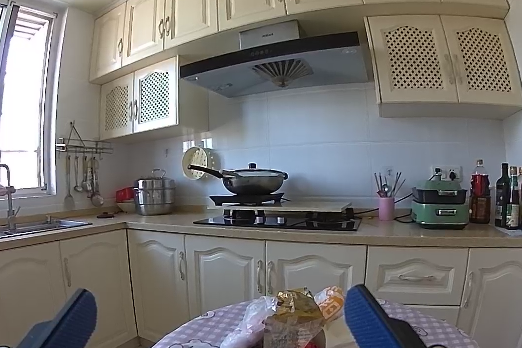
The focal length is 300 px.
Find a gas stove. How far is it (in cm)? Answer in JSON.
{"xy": [261, 218], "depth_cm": 132.6}
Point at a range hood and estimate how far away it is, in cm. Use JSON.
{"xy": [286, 62], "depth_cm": 124.9}
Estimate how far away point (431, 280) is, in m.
0.87
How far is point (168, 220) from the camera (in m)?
1.64
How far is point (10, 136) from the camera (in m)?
1.62
